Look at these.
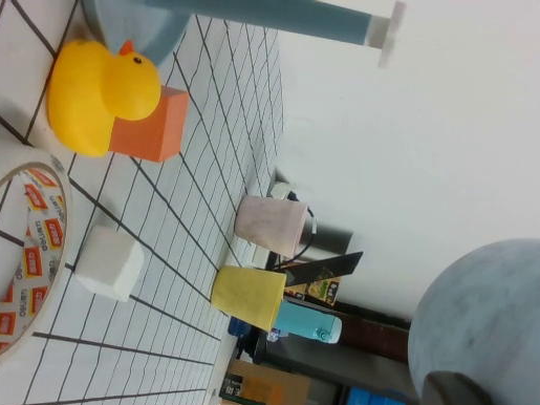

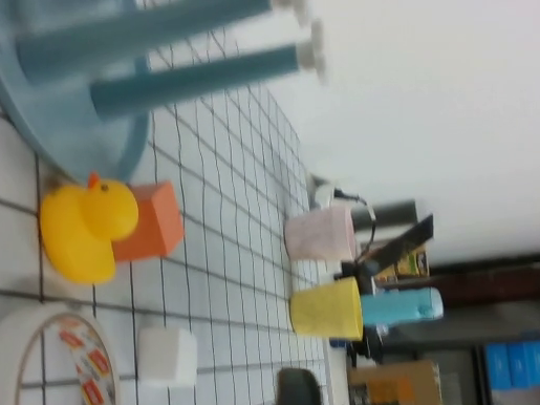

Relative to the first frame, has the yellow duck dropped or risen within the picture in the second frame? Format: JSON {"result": "dropped"}
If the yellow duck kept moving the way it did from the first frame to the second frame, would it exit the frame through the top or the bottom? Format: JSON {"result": "the bottom"}
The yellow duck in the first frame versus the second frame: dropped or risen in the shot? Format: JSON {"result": "risen"}
